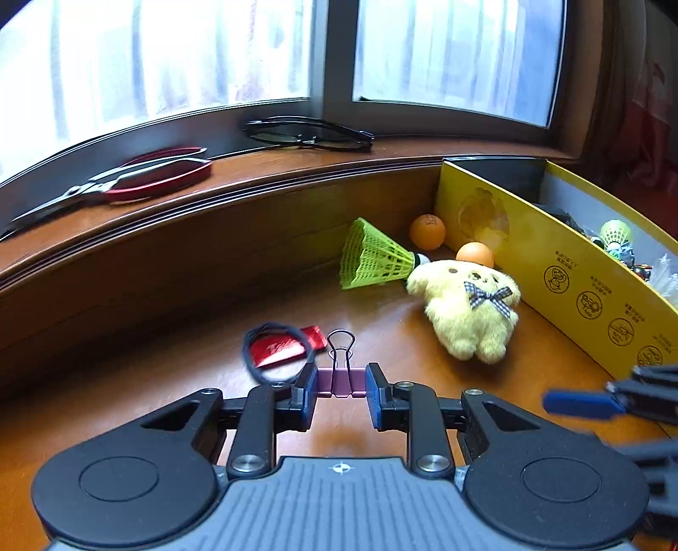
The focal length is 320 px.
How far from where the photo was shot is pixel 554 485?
0.149 ft

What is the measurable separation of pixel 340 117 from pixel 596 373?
1.306 feet

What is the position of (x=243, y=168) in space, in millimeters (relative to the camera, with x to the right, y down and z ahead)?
(-90, -109, 260)

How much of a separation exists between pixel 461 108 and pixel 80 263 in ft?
1.916

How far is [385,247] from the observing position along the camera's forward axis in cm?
27.1

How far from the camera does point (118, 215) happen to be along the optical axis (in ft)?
0.619

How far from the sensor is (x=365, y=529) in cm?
4.3

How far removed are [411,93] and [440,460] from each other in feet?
1.643

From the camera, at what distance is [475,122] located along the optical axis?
0.481 meters

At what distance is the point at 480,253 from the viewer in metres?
0.291

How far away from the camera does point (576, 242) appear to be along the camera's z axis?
0.720ft

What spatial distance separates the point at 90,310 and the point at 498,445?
0.880 ft

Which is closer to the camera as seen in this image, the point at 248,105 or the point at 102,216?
the point at 102,216

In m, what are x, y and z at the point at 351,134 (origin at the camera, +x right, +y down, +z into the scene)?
(0.009, -0.171, 0.318)

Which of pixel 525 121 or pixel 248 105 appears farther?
pixel 525 121

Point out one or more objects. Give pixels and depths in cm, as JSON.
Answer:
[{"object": "purple binder clip", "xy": [341, 382], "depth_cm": 13.8}]

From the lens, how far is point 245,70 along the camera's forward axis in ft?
1.044

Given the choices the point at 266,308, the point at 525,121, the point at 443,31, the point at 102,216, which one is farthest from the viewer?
the point at 525,121
